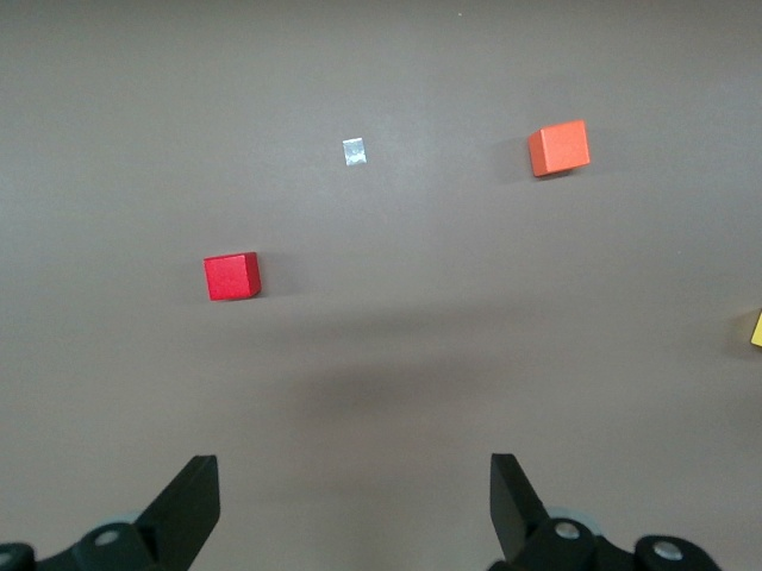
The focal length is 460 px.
Along the viewing direction, how far away is the block located at (x=560, y=149)?
Roughly 512 mm from the viewpoint.
Length of the straight line joining the small matte red cube located at (x=233, y=273) and the block located at (x=560, y=149)?
393 mm or so.
Camera distance of the small matte red cube located at (x=233, y=273)?
The depth is 525 mm.
